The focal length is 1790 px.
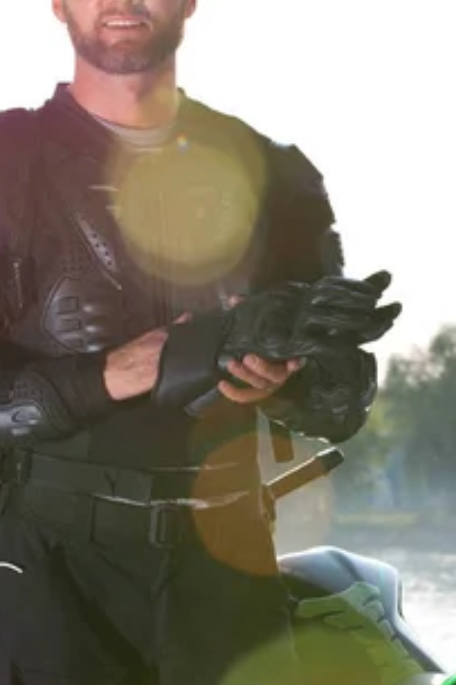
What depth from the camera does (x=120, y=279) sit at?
372 centimetres

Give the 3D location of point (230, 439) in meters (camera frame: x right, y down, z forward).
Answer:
(0.00, 0.20, 3.77)

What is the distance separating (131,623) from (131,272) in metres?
0.73

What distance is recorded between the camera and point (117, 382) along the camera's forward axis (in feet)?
11.4

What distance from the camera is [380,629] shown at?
3.88 metres

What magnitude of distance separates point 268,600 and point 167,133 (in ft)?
3.39

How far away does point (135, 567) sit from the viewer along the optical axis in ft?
11.9

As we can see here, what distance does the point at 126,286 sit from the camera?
373 cm

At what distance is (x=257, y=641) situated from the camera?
3624 millimetres

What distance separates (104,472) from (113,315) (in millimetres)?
326

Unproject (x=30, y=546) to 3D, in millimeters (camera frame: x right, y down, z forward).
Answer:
(-406, 420, 3669)

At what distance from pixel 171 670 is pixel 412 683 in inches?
20.6

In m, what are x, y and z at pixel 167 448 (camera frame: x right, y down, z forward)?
(-0.13, 0.22, 3.70)

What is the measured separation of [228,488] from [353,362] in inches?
15.6

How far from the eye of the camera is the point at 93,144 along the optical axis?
3789 millimetres

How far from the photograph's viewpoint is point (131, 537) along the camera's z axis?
364 centimetres

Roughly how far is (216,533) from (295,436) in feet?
0.92

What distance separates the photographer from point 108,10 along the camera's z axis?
377 centimetres
